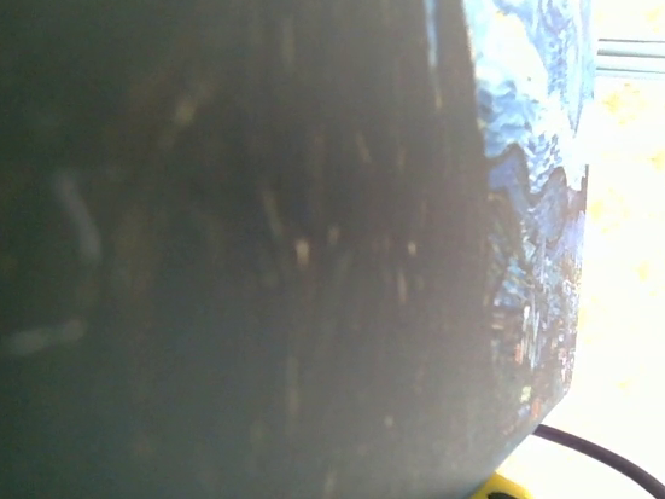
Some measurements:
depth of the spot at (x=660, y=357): 22.8 inches
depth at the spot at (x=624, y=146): 24.7 inches
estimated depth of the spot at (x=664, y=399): 22.5 inches
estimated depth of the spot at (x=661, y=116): 24.6 inches
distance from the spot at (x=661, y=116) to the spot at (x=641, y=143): 1.6 inches
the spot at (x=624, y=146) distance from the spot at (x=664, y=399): 12.3 inches
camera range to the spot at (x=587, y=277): 24.1 inches
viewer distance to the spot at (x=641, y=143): 24.6 inches
